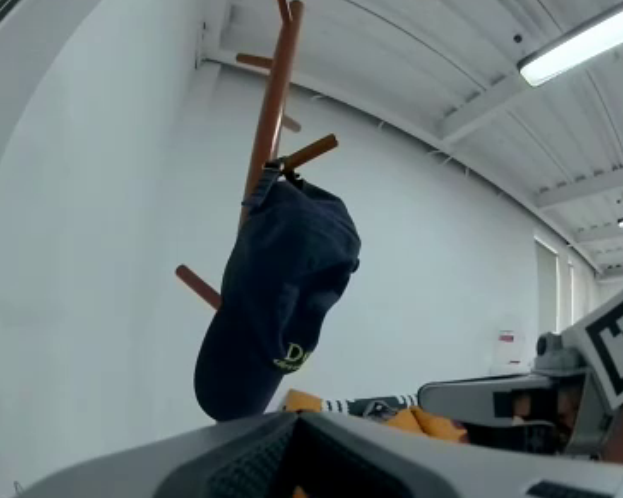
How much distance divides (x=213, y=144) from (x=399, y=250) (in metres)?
1.348

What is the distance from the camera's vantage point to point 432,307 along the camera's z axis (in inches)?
69.52

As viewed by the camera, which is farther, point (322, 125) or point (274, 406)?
point (322, 125)

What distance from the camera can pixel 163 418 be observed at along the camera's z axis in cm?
97.4

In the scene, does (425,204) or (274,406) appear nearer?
(274,406)

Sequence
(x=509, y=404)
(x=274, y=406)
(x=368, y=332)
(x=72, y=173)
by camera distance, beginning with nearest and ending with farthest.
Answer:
(x=509, y=404) → (x=72, y=173) → (x=274, y=406) → (x=368, y=332)

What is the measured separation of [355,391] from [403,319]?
0.576 meters

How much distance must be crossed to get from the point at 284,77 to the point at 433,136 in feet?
6.388

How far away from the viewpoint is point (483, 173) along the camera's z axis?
2.150 meters

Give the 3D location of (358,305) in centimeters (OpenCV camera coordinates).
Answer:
(29.1, 34.2, 154.1)

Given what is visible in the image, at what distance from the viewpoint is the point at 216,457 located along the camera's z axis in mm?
57

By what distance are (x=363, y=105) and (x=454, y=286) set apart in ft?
4.912

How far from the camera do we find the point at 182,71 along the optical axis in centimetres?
112.5

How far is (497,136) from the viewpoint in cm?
190.5

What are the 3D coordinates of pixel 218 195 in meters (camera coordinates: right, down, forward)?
(-0.495, -0.294, 1.340)

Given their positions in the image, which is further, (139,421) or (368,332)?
(368,332)

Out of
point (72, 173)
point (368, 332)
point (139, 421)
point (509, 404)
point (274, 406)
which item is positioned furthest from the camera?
point (368, 332)

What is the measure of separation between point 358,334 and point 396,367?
0.383m

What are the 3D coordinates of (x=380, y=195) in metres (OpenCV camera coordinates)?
(0.476, -0.371, 1.771)

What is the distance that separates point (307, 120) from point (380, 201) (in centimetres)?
72.8

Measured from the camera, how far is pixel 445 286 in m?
1.856

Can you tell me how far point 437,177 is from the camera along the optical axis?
204.8 cm

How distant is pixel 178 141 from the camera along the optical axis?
1301 mm
